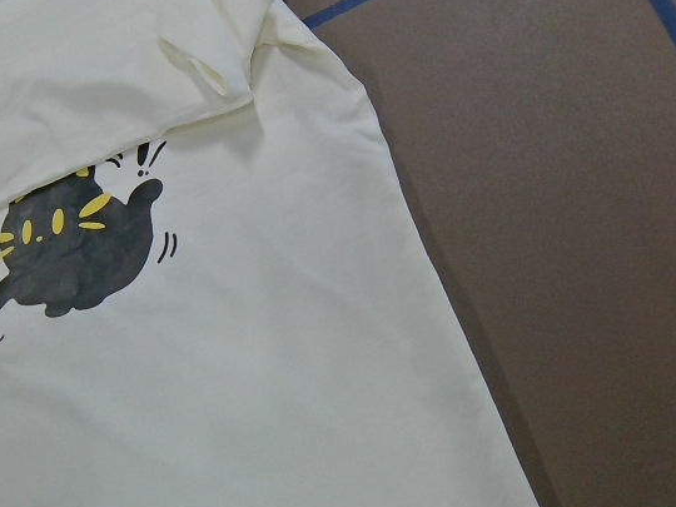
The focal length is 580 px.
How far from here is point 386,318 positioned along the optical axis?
12.36 inches

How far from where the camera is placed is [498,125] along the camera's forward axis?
32.4cm

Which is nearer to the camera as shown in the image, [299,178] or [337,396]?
[337,396]

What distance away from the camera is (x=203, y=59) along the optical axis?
0.401 metres

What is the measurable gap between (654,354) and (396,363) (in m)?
0.122

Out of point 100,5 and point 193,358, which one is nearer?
point 193,358

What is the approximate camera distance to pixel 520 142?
0.317 metres

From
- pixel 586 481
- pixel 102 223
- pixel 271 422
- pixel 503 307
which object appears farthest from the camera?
pixel 102 223

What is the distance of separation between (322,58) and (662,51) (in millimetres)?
194

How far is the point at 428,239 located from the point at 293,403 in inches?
4.63

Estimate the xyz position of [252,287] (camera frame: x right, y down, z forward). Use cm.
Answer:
(-5.2, 2.0, 34.8)

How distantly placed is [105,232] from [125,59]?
0.463 ft

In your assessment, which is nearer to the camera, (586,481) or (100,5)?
(586,481)

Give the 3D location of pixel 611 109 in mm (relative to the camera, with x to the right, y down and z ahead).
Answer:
(143, -75, 304)

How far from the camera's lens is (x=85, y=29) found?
0.476 m

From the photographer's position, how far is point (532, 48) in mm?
329

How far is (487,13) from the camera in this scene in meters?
0.347

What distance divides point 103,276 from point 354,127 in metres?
0.196

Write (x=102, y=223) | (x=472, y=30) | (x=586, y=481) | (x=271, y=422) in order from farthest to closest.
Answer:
(x=102, y=223)
(x=472, y=30)
(x=271, y=422)
(x=586, y=481)

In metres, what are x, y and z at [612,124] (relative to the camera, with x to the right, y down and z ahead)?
(0.143, -0.067, 0.301)

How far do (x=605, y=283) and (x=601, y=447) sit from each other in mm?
77

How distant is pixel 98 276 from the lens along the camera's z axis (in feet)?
1.290

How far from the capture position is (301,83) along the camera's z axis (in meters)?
0.378
